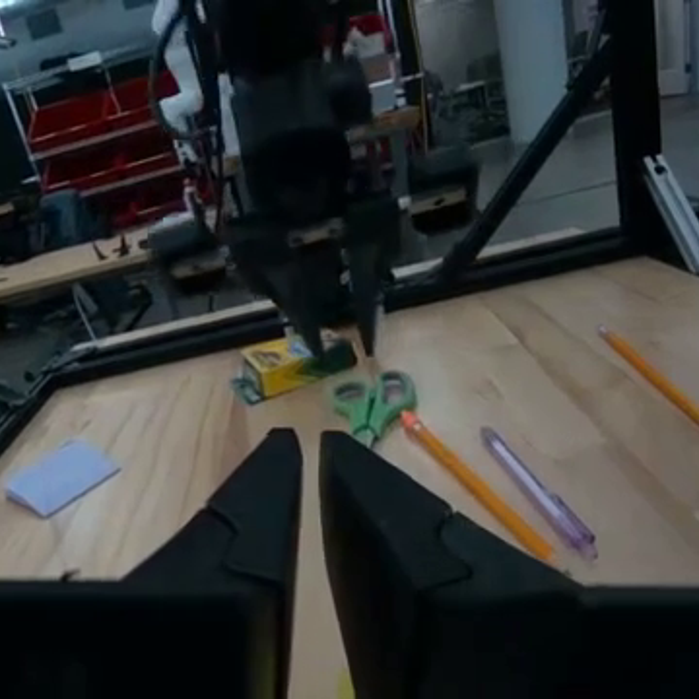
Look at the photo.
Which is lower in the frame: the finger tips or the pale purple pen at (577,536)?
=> The pale purple pen at (577,536).
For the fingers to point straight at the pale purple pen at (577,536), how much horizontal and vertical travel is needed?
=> 15.9 centimeters right / 15.0 centimeters down.
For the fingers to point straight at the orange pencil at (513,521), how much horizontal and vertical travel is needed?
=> 13.4 centimeters right / 15.6 centimeters down.
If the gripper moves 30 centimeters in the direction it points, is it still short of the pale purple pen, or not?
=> No.
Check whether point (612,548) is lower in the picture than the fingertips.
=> Yes.
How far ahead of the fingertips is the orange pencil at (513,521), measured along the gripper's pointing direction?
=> 20.9 centimeters.
